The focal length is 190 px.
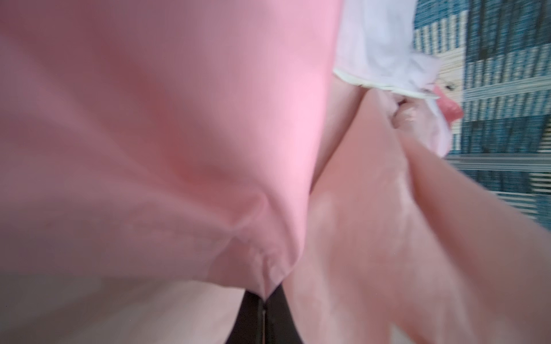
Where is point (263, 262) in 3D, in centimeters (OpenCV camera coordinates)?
(-0.1, 4.6, 9.8)

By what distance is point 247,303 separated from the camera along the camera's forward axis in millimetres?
69

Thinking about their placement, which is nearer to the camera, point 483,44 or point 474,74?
point 483,44

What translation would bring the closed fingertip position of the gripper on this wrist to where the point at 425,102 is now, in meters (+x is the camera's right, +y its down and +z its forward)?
(0.286, -0.157, 0.247)

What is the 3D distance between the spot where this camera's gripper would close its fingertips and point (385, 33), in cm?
32.7

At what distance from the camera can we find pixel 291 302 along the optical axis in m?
0.16

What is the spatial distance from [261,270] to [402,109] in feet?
1.04

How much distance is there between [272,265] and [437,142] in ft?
1.44

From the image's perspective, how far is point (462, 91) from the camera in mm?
469

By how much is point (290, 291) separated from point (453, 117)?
615mm

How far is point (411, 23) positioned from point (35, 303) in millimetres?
512

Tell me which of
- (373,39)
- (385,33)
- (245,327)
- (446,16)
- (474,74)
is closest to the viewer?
(245,327)

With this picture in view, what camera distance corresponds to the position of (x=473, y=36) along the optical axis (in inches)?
15.23

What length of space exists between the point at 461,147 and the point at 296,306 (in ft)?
2.40

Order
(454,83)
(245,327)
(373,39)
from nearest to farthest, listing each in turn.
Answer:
1. (245,327)
2. (373,39)
3. (454,83)

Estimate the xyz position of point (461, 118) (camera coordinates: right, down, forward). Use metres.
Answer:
(0.533, -0.120, 0.520)

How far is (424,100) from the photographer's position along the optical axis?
13.39 inches

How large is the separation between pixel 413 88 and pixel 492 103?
334mm

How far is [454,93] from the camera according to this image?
0.48m

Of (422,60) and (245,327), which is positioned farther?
(422,60)

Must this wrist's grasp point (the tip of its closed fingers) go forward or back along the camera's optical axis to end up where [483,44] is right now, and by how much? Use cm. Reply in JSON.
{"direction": "forward", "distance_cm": 29.6}

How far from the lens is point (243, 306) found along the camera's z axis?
0.07 metres

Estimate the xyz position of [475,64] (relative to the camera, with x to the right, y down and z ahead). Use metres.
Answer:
(0.460, -0.206, 0.420)

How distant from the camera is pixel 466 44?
401 millimetres

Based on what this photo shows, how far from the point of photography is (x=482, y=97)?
46.4cm

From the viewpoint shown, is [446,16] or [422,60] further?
[446,16]
